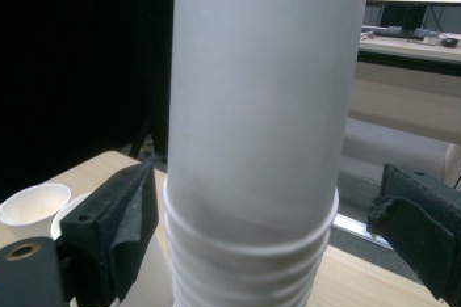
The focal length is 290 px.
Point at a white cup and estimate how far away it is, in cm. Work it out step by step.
Position in the image: (28, 210)
Opposite edges: (16, 235), (46, 182)
Span in pixels = sqrt((46 - 16)**2 + (235 - 182)**2) = 61 px
Real span ~ 8.6 cm
Distance = focal length * real span / span in pixels = 290 * 8.6 / 61 = 40.9 cm
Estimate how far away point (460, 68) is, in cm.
124.2
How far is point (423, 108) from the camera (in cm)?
141.2
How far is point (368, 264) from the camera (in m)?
0.44
